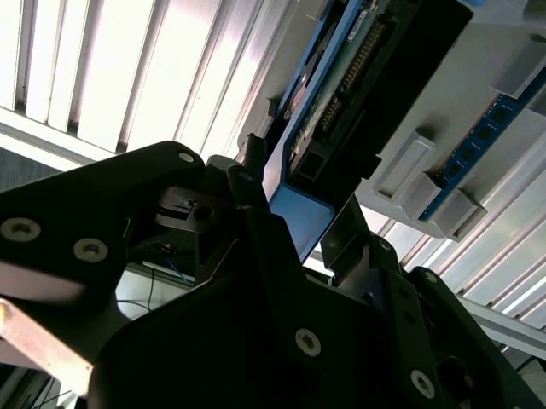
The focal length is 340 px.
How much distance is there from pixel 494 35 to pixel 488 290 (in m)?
0.251

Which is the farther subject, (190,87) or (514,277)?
(514,277)

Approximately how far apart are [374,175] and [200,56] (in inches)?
6.28

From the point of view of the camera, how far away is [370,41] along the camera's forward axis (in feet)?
0.304

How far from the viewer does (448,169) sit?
256mm

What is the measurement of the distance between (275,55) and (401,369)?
0.212 meters

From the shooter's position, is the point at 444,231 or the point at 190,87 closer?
the point at 190,87

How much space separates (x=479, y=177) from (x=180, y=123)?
0.800 ft

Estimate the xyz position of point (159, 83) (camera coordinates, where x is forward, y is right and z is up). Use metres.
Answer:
(0.247, -0.082, 0.087)

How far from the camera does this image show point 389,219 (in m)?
0.302

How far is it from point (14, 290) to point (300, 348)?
54 millimetres

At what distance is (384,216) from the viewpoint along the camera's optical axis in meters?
0.299

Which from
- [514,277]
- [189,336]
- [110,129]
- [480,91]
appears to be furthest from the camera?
[514,277]

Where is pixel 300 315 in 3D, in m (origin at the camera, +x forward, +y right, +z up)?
(0.071, 0.006, -0.024)

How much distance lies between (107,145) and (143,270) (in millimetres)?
1074

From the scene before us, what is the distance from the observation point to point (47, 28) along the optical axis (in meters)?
0.229

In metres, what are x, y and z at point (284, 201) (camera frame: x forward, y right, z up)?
(0.116, 0.004, 0.000)

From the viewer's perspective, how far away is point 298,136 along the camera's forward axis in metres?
0.128

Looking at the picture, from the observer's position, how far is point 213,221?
0.108 meters

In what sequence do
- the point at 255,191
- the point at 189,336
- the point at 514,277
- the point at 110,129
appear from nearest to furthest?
the point at 189,336 → the point at 255,191 → the point at 110,129 → the point at 514,277

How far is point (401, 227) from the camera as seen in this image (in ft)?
1.004

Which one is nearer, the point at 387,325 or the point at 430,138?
the point at 387,325

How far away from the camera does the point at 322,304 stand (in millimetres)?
85
